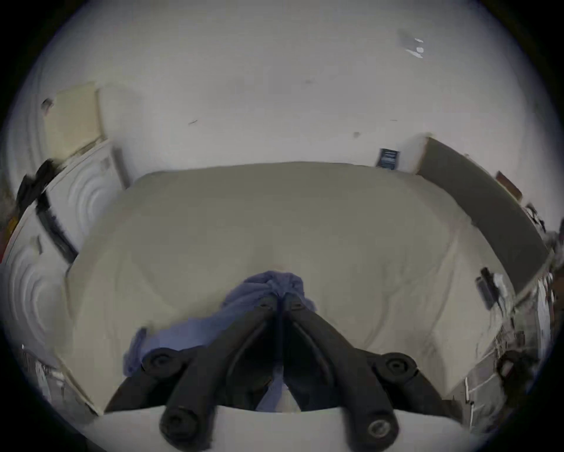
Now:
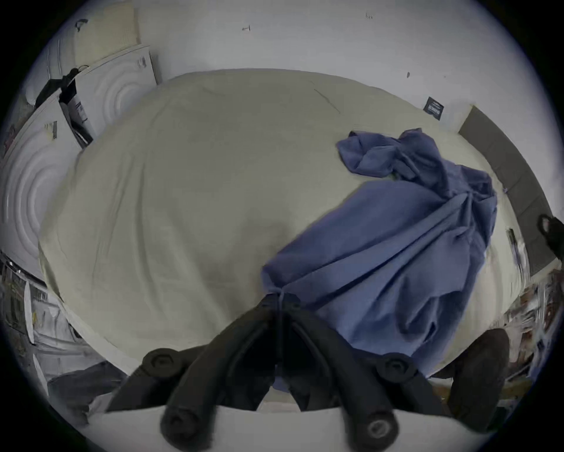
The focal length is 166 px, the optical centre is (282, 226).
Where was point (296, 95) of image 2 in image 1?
[220, 239]
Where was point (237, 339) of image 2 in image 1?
on the gripper
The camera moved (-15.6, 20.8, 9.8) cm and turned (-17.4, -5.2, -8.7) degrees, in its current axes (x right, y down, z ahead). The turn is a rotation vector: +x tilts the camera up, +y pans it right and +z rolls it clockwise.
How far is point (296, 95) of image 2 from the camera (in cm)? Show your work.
Same point in image 1: (220, 239)
Lens distortion: too large to triangulate
Depth ≈ 33.1 cm
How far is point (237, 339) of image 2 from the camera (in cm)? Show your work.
Same point in image 1: it moves with the camera, so can't triangulate
Depth ≈ 6.2 cm
